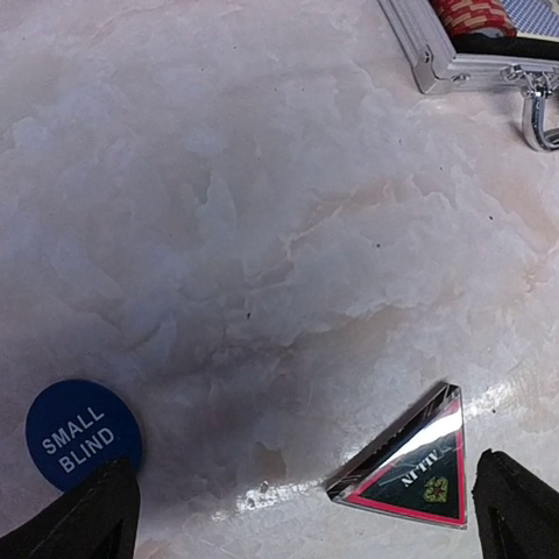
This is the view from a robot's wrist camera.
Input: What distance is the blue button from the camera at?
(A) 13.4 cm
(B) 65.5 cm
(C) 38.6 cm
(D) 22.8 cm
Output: (A) 13.4 cm
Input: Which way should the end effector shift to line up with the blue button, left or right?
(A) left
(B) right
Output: (A) left
